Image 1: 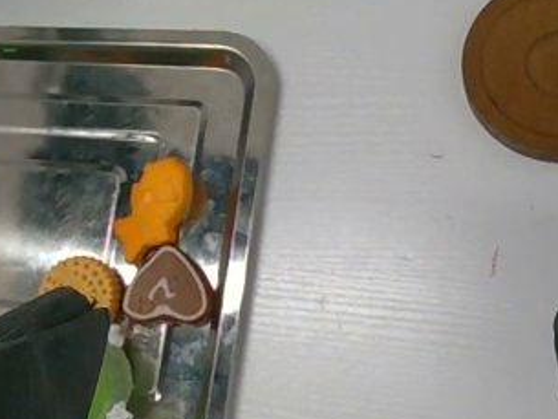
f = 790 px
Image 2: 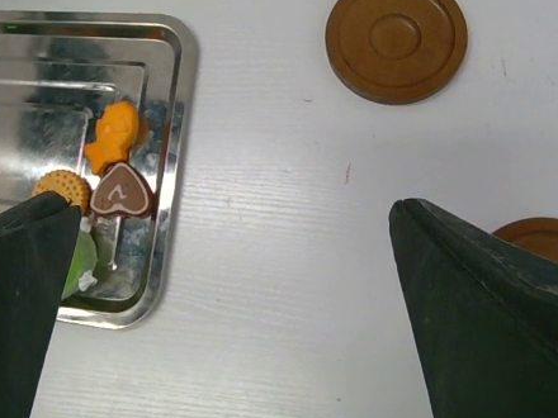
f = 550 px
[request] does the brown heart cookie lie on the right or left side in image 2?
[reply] left
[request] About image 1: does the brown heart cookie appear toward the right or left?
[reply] left
